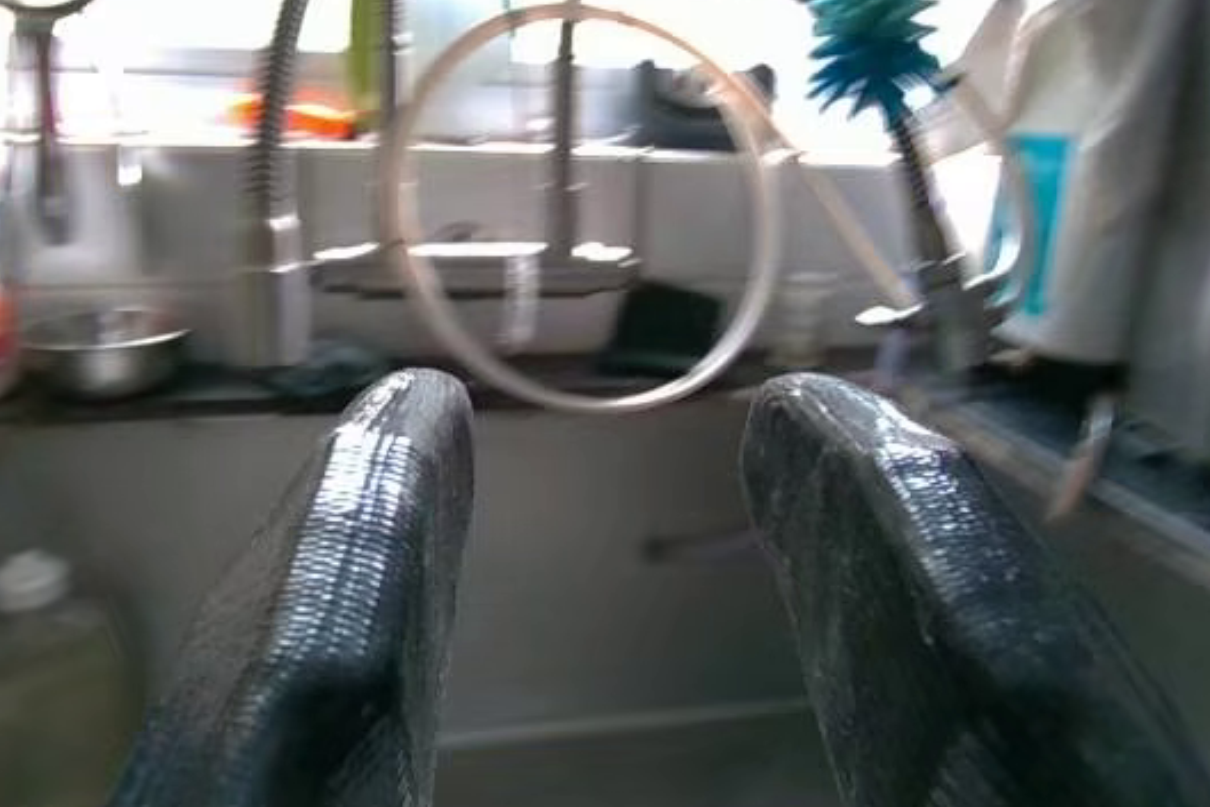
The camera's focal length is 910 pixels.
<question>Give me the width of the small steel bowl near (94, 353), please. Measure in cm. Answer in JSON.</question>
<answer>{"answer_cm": 7.9}</answer>
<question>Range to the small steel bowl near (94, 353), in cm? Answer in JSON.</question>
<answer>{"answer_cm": 47.3}</answer>
